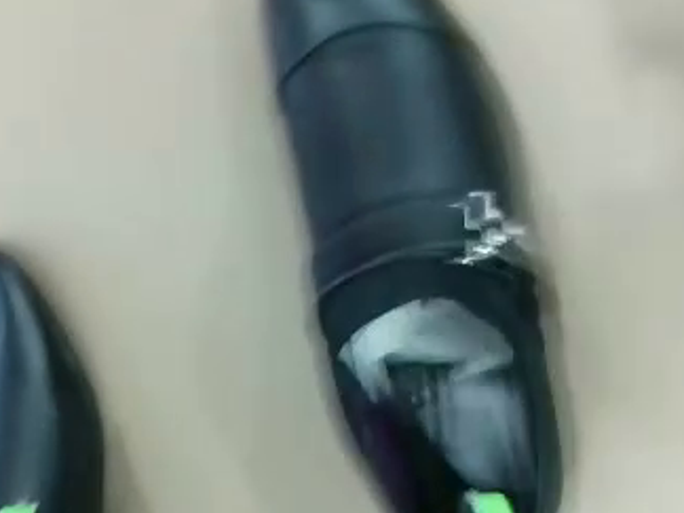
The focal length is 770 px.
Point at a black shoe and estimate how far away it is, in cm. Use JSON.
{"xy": [423, 279], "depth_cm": 23.6}
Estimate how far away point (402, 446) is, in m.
0.248
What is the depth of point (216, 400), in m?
0.373
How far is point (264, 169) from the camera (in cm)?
34.5
